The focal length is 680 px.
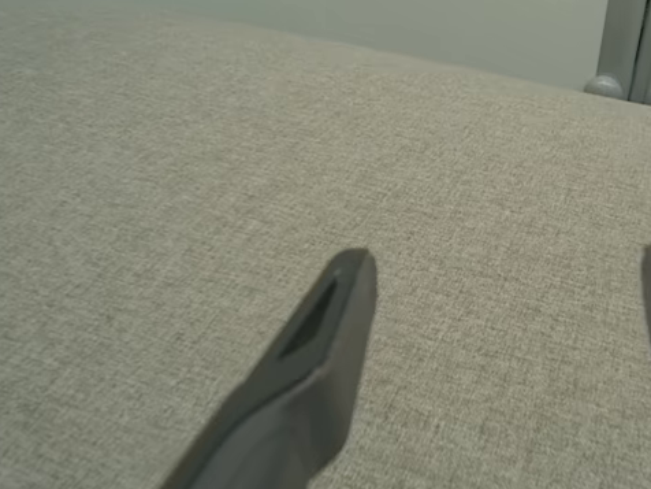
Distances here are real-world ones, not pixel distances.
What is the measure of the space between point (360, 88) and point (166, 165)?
0.104 m

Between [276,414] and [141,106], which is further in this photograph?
[141,106]

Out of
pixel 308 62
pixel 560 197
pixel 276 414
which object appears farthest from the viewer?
pixel 308 62

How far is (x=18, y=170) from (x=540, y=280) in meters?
0.209

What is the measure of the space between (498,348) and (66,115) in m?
0.226

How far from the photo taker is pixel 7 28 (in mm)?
419

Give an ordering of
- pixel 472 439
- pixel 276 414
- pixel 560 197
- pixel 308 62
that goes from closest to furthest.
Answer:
pixel 276 414 → pixel 472 439 → pixel 560 197 → pixel 308 62

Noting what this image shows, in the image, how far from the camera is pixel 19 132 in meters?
0.319

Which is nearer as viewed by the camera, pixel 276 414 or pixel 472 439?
pixel 276 414

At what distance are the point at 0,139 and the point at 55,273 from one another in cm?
10.0

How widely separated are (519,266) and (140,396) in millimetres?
122

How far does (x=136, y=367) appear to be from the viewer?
0.693 ft

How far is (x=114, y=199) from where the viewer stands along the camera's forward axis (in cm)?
27.6

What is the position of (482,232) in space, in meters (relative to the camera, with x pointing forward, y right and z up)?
(0.243, 0.057, 0.004)

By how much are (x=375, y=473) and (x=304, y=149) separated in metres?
0.155

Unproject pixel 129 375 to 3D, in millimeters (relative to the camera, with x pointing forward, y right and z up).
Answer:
(209, -53, -37)

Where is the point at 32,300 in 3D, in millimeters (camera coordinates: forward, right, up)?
(237, -89, -17)

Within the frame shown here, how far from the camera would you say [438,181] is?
0.270m

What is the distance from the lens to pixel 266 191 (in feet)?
0.890

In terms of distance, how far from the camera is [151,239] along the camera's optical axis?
25.5 centimetres

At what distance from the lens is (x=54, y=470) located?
0.623ft

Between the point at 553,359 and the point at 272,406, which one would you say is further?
the point at 553,359

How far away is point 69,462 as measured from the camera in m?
0.191
